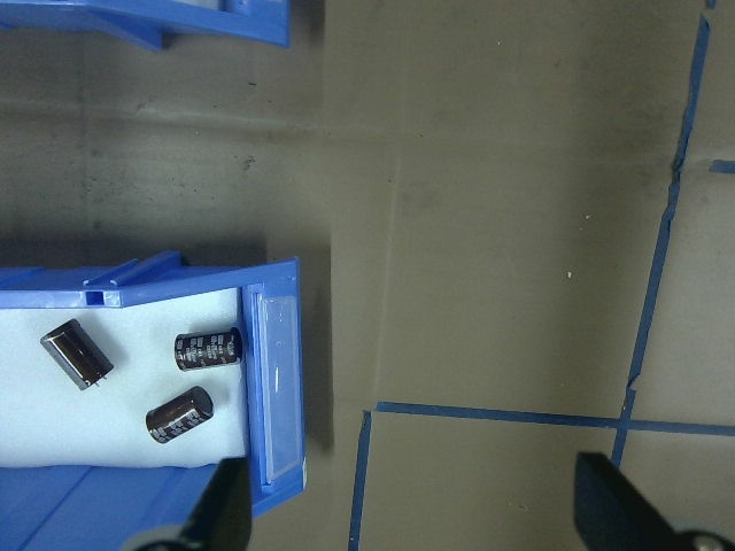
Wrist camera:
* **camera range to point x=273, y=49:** 41.7 cm
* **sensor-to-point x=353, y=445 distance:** 49.4 cm
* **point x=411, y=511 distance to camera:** 51.0 cm
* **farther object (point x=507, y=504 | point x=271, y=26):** point x=507, y=504
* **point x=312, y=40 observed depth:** 41.6 cm
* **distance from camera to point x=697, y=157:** 44.0 cm
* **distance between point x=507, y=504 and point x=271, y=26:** 46.2 cm
